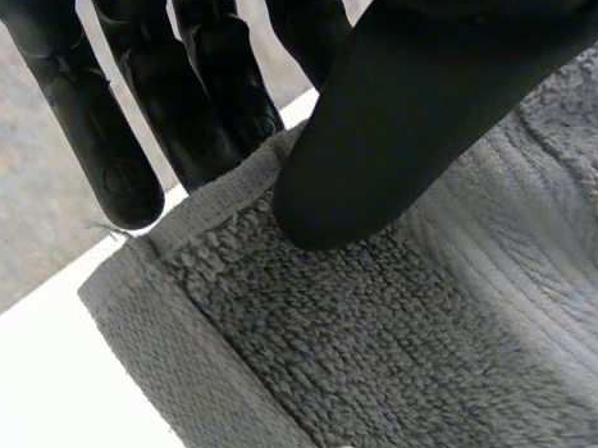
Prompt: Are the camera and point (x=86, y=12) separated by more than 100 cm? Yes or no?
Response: no

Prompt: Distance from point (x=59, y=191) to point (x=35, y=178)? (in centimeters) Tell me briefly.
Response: The distance is about 3.1 cm.

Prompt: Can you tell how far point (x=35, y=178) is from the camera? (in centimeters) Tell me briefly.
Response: Looks like 58.0 cm.

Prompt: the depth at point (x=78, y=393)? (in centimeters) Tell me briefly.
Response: Looks like 41.1 cm.

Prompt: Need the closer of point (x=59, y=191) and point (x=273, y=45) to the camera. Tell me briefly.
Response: Point (x=59, y=191), it seems.

